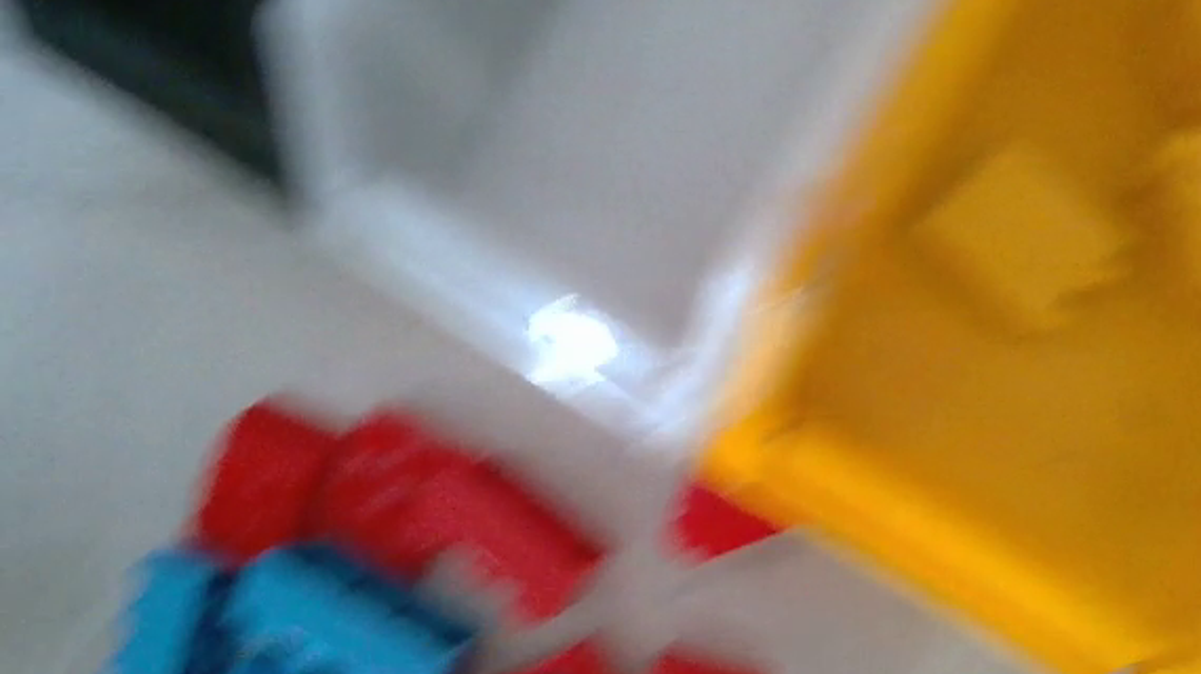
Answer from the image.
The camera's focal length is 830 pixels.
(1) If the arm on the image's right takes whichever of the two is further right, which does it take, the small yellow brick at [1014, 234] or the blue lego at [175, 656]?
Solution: The small yellow brick.
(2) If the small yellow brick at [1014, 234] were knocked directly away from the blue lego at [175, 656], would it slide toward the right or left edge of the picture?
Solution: Right.
